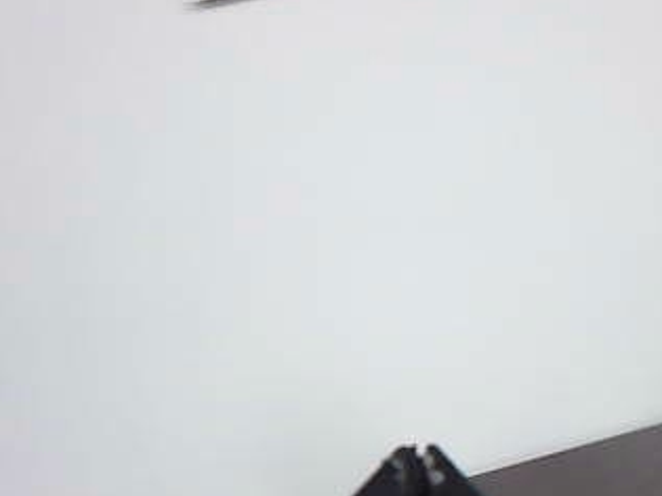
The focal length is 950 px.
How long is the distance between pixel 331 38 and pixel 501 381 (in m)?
0.349

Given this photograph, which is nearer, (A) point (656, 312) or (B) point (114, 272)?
(B) point (114, 272)

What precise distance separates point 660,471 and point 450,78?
385 mm

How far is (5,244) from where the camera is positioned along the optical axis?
78.8cm

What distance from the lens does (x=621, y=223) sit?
2.807 feet

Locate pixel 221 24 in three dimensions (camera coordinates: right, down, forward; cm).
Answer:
(-8.6, -17.7, 77.7)

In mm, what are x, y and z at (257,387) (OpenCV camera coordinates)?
(-64, 123, 843)

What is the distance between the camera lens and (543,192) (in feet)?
2.744

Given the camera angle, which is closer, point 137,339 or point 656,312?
point 137,339

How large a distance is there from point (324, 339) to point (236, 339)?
77mm

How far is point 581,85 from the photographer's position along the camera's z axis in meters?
0.816

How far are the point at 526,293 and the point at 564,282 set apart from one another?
0.038 m

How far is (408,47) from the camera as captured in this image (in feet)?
2.603

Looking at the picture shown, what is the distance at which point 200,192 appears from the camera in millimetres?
799

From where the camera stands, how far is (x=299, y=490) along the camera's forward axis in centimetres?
87.5

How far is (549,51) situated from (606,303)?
0.242 meters

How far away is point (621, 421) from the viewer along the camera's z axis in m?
0.914

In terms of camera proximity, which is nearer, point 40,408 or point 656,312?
point 40,408

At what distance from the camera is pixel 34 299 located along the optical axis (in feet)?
2.618

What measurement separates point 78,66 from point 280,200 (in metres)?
0.187

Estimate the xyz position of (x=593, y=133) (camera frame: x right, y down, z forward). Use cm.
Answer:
(23.1, -10.1, 82.8)
